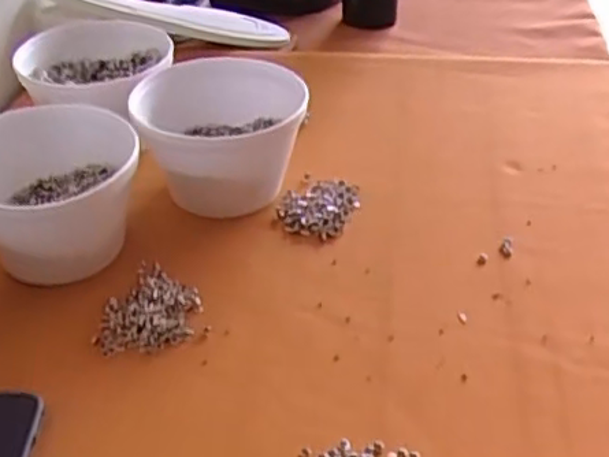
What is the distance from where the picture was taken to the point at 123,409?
1.436ft

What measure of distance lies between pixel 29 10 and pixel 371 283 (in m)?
0.482

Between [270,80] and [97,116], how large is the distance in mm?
141

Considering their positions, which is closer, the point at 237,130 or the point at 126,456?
the point at 126,456

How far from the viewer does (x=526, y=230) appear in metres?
0.565

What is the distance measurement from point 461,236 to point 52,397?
0.301 meters

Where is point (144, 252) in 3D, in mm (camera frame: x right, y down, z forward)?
(-113, 17, 543)

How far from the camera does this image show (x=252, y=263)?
53.2 cm

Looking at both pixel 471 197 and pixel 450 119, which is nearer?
pixel 471 197

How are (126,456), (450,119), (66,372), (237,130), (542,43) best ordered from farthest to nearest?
(542,43) → (450,119) → (237,130) → (66,372) → (126,456)

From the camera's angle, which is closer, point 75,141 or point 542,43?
point 75,141

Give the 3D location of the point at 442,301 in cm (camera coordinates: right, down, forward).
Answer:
(9.0, 4.8, 50.9)

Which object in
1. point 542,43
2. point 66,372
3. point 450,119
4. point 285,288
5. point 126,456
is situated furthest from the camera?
point 542,43

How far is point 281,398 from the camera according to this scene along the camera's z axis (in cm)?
44.6

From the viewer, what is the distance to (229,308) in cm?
50.2

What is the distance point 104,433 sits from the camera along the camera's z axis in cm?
42.4

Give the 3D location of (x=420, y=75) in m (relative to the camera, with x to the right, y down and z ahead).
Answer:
(0.114, -0.149, 0.764)

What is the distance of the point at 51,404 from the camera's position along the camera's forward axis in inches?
17.26

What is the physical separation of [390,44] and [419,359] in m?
0.475

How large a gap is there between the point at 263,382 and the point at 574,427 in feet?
0.570

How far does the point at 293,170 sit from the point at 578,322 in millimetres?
243

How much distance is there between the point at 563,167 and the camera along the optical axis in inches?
24.83

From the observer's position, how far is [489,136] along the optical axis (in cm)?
67.5
